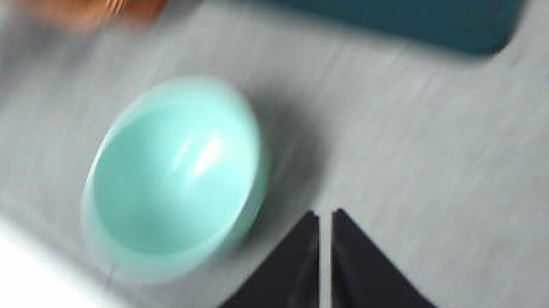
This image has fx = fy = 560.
1. Quick sanity check: is the teal bowl at (179, 171) closer than 700 mm to the end effector tips? (yes/no)
yes
